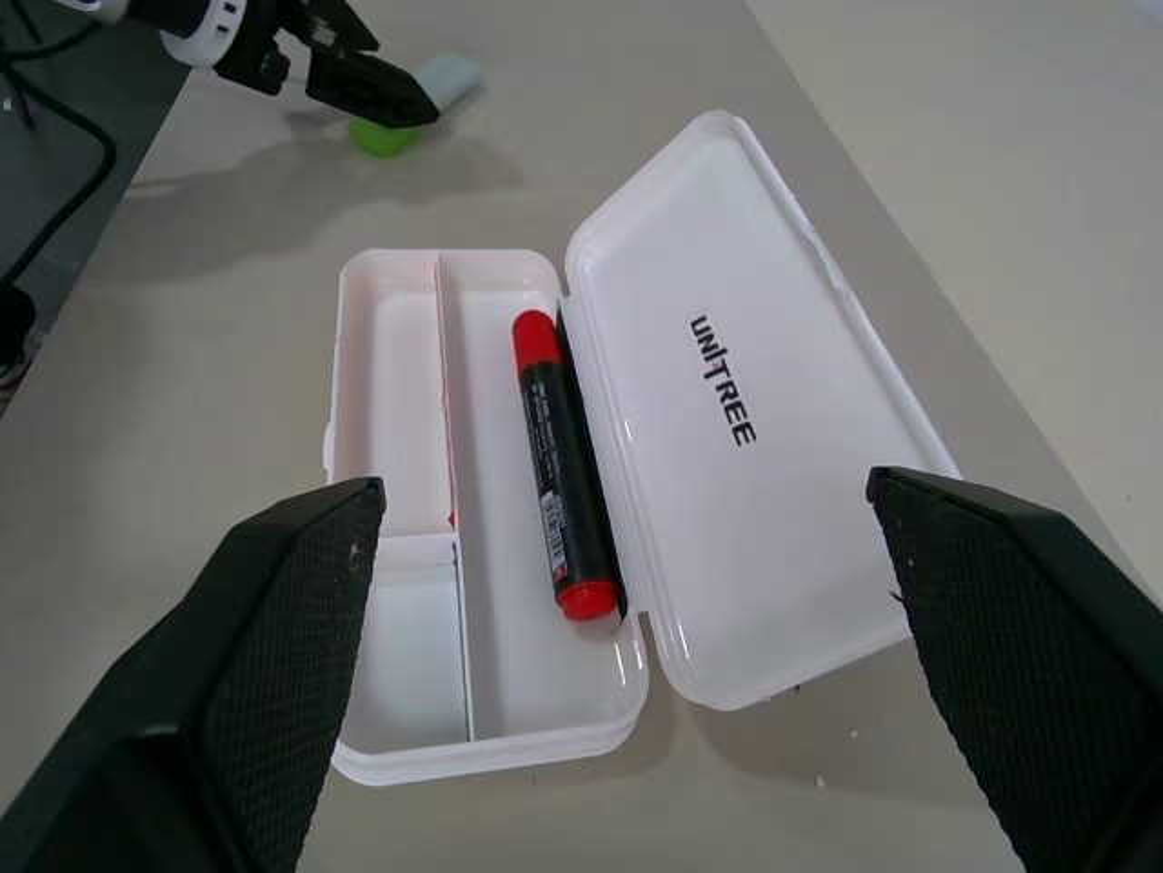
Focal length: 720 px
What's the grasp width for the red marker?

19 millimetres.

